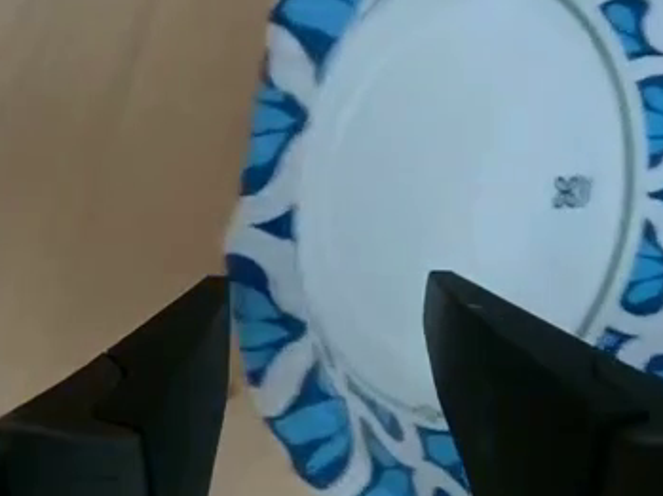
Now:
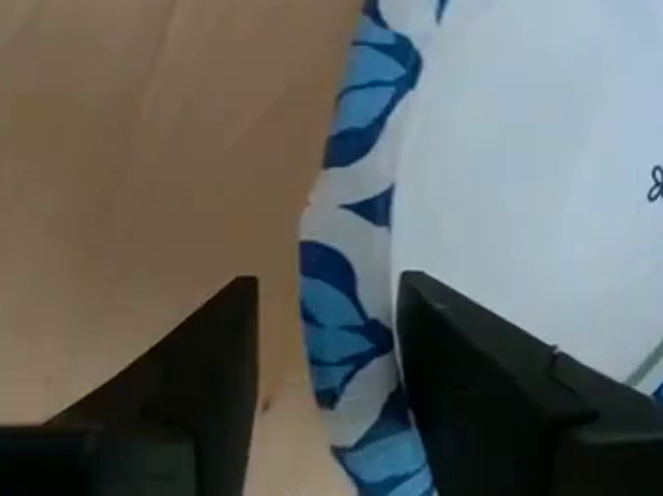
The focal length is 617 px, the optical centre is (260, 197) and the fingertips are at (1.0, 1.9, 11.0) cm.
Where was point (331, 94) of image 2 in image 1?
[245, 136]
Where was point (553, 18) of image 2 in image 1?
[447, 59]
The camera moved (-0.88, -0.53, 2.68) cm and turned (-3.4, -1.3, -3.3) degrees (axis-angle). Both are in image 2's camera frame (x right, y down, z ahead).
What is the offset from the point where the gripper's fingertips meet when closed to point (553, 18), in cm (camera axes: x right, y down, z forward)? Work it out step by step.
Same point in image 1: (447, 59)
Lens distortion: small
Without the rotation = (447, 59) rotated by (3.4, 1.3, 3.3) degrees = (474, 31)
Shift in x = 474 − 553 = -79 px
Pixels from centre = 474 − 260 = 214 px
Depth = (focal length × move right − pixels from centre × move ahead) / shift = (617 × (-0.88) − 214 × 2.68) / (-79) = (-542.96 − 573.52) / (-79) = -1116.48 / (-79) = 14.1 cm
Right of the camera = (x − centre x) × depth / focal length = (553 − 260) × 14.1 / 617 = 6.7 cm
Down from the camera = (y − centre y) × depth / focal length = (18 − 197) × 14.1 / 617 = -4.1 cm
Offset = (right, down, depth) − fingertips = (6.7, -4.1, 14.1) − (1.0, 1.9, 11.0) = (5.7, -6.0, 3.1) cm
Would closing now pinch that exact spot? no
